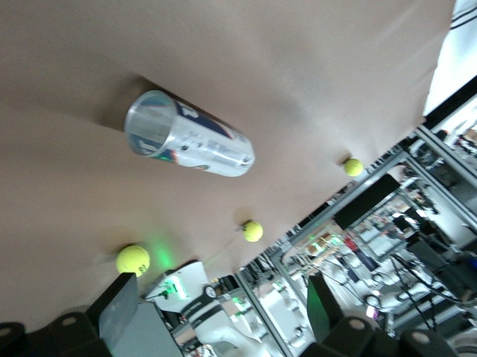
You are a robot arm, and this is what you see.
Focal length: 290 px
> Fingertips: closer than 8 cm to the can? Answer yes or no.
no
